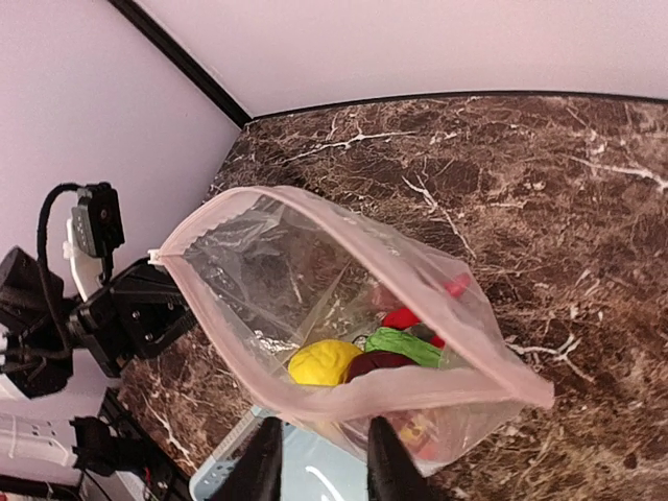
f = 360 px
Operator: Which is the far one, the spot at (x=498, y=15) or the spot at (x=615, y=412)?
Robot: The spot at (x=498, y=15) lies farther out.
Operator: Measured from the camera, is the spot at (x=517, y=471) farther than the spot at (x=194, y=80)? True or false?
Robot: false
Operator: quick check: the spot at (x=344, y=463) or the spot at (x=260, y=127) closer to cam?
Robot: The nearer one is the spot at (x=344, y=463).
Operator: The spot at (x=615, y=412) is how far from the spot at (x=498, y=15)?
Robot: ~19.7 inches
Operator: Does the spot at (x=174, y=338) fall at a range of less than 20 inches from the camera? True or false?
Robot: true
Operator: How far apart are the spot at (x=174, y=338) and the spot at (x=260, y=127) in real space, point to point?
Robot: Somewhere around 24.7 inches.
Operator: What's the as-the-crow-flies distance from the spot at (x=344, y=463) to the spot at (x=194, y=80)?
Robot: Just about 31.9 inches.
